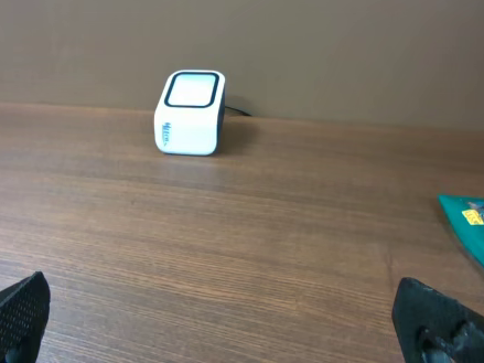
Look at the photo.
Question: Is the white scanner at pixel column 189, row 108 beyond where the jaws end up after a 100 centimetres advance along their pointing direction?
a) Yes b) No
Answer: b) No

Question: What's the lateral misalignment of the white scanner at pixel column 189, row 108 relative to the jaws?
a) 4.7 centimetres left b) 4.7 centimetres right
Answer: a) 4.7 centimetres left

